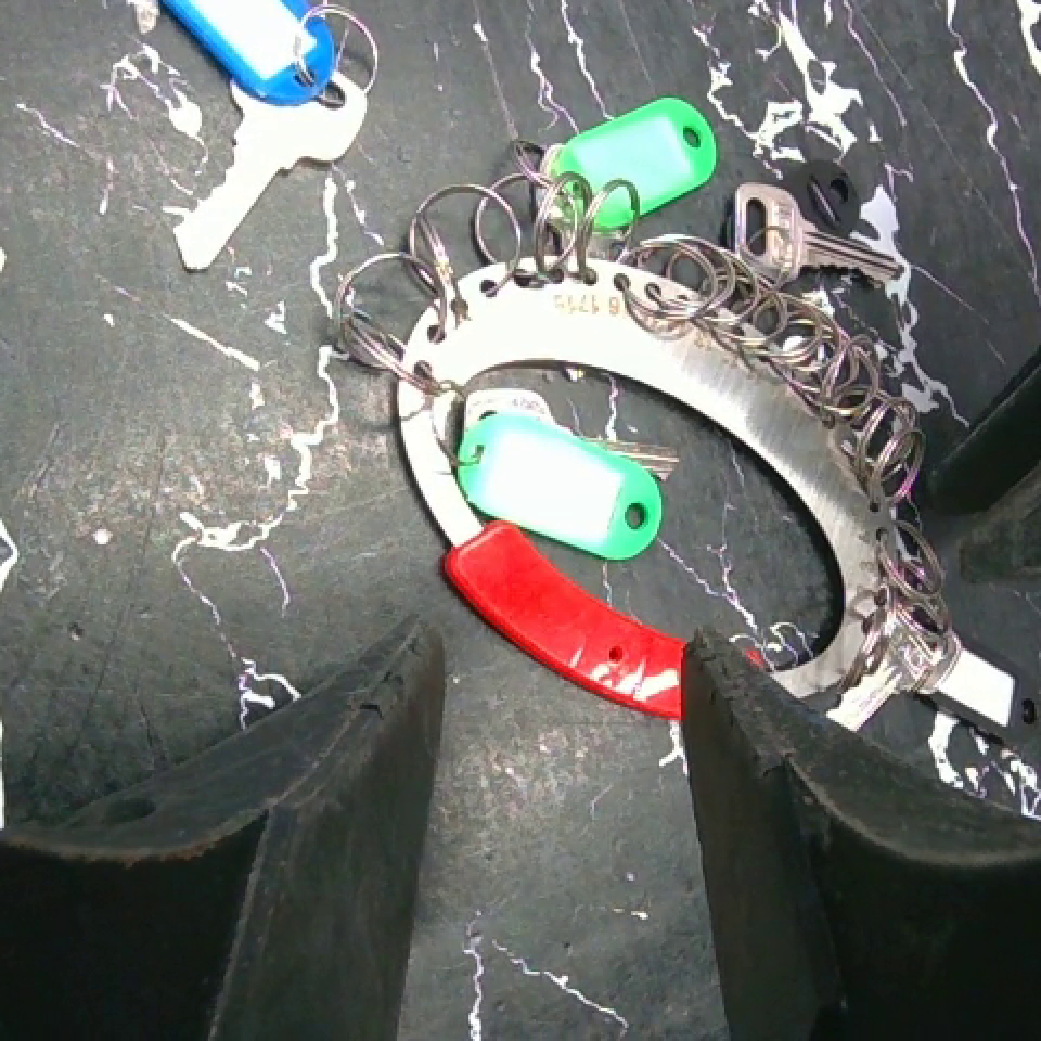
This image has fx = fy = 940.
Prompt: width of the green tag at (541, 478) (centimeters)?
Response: Best guess: 2.2 cm.

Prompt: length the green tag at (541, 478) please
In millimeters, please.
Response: around 47 mm

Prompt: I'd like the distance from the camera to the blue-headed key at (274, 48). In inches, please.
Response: It's roughly 7.2 in from the lens.

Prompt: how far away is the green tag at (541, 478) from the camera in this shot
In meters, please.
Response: Roughly 0.198 m from the viewpoint.

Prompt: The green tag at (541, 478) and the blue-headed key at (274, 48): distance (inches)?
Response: ~3.9 in

